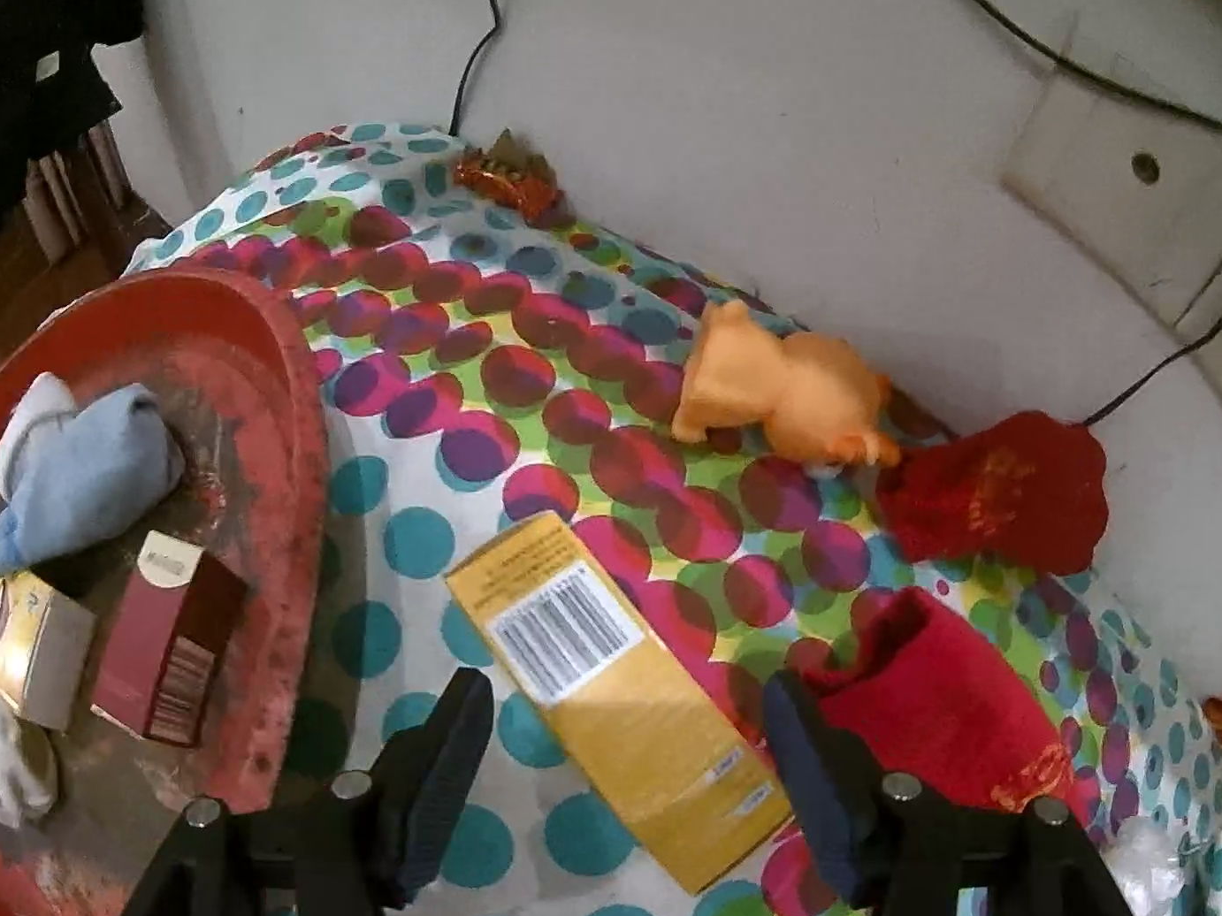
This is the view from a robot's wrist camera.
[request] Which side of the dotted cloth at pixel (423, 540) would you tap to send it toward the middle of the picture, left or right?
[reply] left
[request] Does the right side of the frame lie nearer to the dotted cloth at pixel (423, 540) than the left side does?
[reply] no
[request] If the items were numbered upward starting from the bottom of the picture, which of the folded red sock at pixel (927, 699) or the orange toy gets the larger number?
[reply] the orange toy
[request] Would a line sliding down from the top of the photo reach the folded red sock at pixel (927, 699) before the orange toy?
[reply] no
